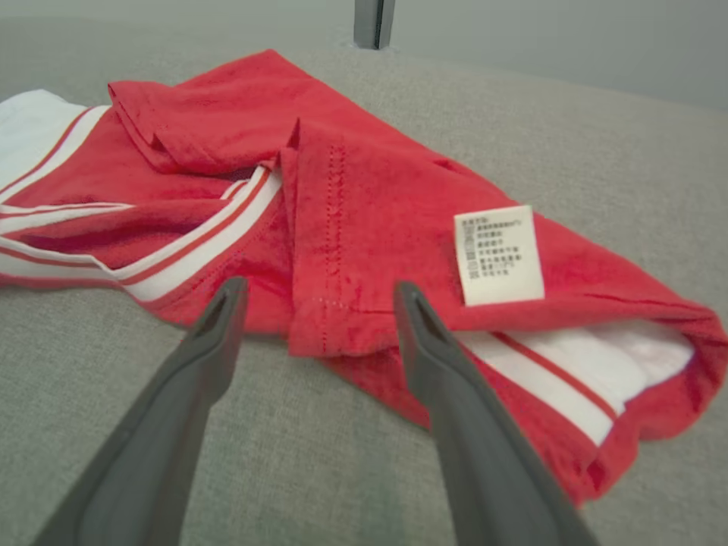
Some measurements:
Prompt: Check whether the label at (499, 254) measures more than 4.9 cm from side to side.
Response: no

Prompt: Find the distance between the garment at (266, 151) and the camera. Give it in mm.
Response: 195 mm

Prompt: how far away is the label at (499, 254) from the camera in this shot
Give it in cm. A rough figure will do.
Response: 12 cm

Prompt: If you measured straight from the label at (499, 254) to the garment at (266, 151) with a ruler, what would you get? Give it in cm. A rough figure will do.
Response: 13 cm

